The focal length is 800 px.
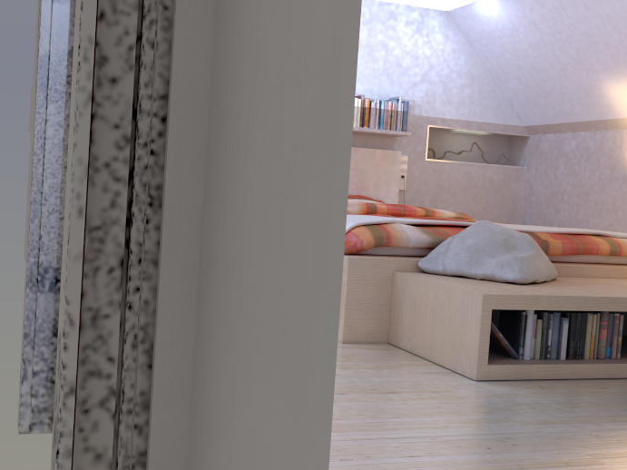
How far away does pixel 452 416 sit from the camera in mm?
2349

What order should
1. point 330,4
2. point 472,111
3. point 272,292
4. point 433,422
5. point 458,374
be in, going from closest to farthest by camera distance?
point 330,4 → point 272,292 → point 433,422 → point 458,374 → point 472,111

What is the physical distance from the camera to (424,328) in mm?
3168

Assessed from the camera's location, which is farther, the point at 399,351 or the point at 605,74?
the point at 605,74

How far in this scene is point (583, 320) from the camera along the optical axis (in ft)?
10.2

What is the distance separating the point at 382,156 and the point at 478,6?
4.61 ft

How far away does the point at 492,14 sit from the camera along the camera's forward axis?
644 cm

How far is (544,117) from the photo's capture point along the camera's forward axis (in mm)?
6904

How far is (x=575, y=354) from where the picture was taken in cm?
309

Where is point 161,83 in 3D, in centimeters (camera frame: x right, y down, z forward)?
(-20, -20, 105)

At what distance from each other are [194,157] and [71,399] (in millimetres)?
345

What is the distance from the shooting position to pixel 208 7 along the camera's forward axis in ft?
3.41

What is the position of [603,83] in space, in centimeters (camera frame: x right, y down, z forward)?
(212, -111, 604)

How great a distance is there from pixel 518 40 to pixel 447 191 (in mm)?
1368

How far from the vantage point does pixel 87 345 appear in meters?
1.04

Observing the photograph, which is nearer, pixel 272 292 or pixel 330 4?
pixel 330 4

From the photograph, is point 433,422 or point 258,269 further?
point 433,422

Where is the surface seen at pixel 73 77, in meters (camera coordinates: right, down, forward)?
(-0.31, -0.20, 1.00)

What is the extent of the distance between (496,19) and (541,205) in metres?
1.66

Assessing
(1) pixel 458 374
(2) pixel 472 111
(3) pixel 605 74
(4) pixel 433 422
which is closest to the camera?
(4) pixel 433 422

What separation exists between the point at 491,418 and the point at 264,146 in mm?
1748

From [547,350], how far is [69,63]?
6.68 feet

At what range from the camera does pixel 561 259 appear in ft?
12.8
